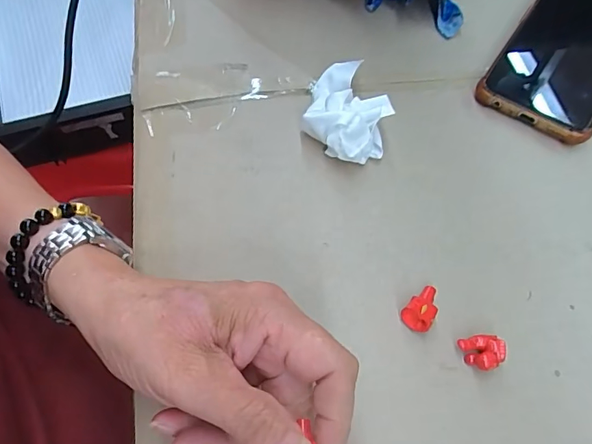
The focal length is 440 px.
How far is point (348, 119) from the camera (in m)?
0.26
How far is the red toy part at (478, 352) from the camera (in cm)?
23.7
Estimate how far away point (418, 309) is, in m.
0.24
